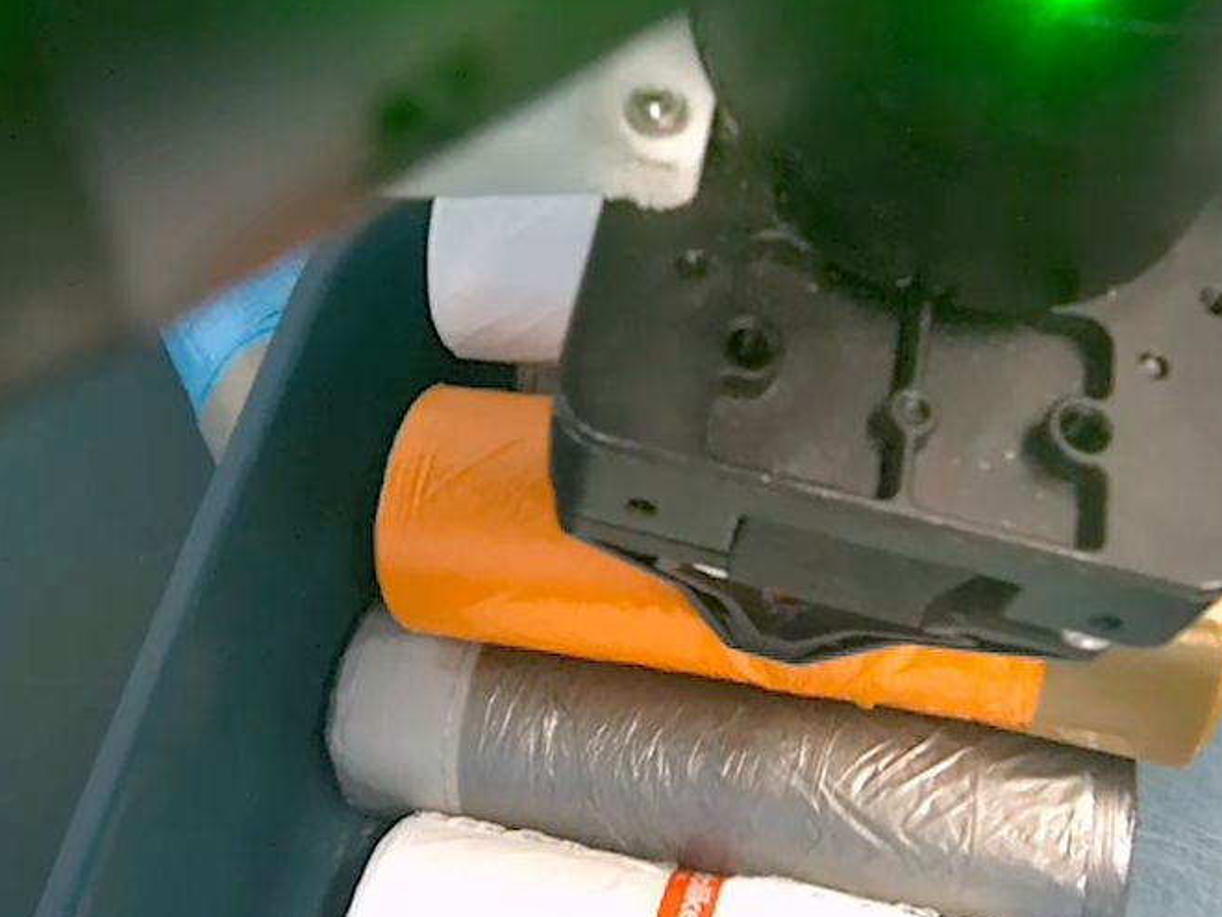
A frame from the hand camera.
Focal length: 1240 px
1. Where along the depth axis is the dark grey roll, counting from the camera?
0.23 m
